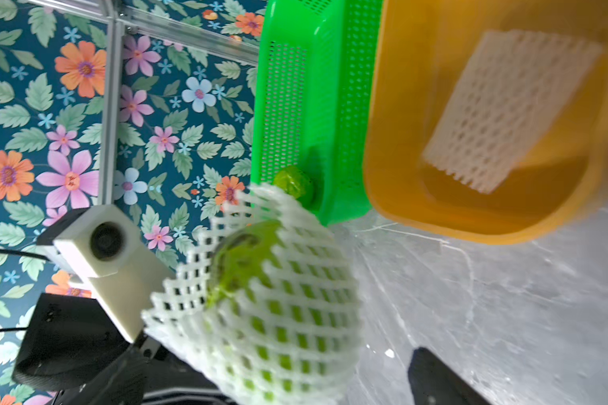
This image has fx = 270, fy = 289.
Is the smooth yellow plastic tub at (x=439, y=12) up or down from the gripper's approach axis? Up
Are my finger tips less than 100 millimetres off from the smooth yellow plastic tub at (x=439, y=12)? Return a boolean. False
